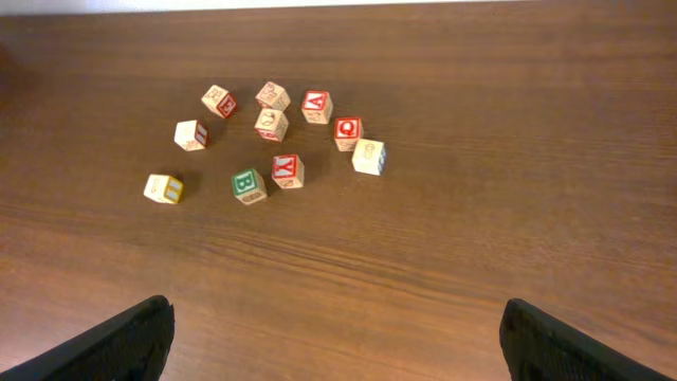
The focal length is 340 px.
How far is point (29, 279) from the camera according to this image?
0.463m

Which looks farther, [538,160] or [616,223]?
[538,160]

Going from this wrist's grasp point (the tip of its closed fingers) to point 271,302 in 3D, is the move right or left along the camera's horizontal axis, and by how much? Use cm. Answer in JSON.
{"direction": "left", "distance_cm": 7.2}

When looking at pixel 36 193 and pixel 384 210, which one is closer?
pixel 384 210

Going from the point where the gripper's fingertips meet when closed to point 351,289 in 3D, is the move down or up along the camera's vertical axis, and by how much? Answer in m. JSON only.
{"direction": "down", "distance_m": 0.075}

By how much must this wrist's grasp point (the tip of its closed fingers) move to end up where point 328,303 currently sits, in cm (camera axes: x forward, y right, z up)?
(28.0, -0.7, -9.0)

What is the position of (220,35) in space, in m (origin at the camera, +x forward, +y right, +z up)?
(0.592, -0.199, 0.267)

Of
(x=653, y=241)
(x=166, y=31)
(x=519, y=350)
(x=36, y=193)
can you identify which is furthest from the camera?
(x=166, y=31)

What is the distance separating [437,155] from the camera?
0.422m

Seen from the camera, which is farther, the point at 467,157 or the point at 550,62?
the point at 550,62

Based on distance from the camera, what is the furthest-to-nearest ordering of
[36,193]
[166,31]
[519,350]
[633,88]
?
[166,31], [36,193], [633,88], [519,350]

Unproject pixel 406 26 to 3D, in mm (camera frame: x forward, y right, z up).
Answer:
(517, 108, 246)

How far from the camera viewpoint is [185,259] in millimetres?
430

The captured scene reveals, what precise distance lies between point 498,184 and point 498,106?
110 mm

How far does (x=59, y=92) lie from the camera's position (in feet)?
2.013

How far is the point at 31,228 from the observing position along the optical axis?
49.9cm

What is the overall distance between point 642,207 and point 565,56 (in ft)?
0.703

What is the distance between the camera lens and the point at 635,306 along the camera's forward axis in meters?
0.320

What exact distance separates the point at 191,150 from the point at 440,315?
0.396m

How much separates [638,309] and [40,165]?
0.807m

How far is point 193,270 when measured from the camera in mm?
422

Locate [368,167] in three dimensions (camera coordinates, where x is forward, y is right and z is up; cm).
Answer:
(41.7, 4.0, 2.6)

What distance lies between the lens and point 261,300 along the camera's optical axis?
0.390 m

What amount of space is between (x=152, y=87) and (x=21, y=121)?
25.5 centimetres

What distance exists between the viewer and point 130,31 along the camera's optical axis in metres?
0.648

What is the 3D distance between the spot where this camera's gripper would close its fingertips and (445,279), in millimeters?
298

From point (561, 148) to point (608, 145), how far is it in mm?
50
